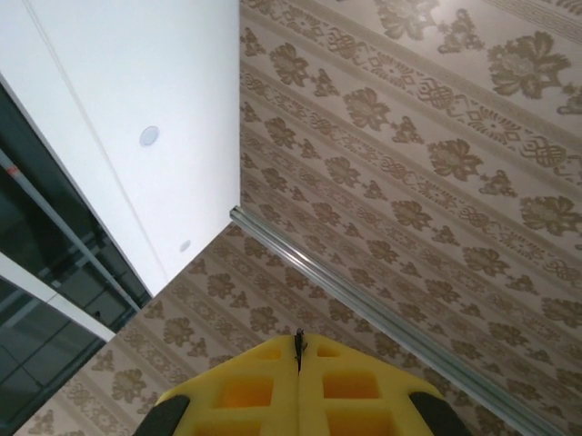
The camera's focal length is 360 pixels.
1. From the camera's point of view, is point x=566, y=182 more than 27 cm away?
Yes
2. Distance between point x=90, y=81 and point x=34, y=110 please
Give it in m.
0.247
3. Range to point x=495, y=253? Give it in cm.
53.6
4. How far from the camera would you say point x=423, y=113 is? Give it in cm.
44.8
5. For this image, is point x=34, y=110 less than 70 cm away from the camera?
No
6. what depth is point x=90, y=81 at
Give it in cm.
149.3
